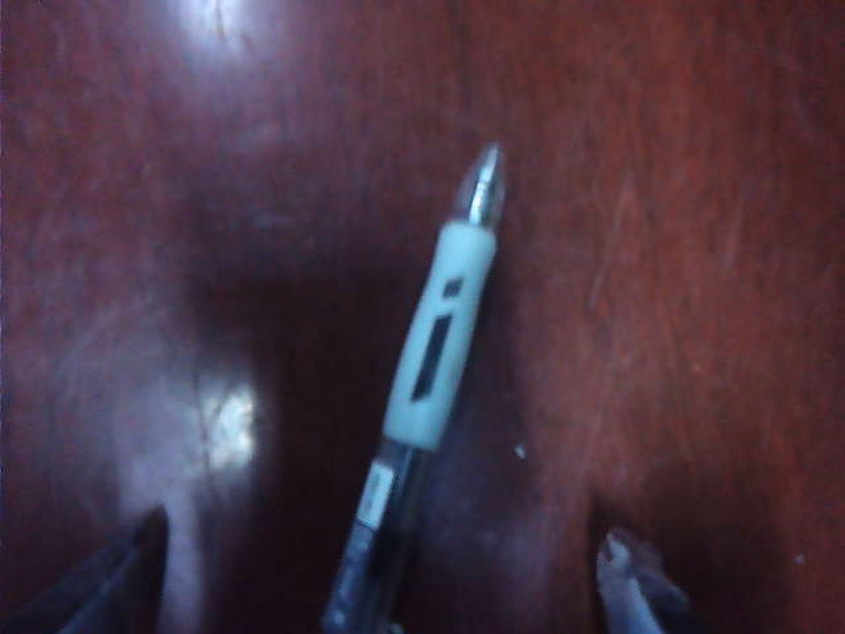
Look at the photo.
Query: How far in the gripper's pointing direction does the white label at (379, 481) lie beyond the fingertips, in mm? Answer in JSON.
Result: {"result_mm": 9}
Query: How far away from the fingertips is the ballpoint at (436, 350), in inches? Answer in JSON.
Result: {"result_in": 1.4}
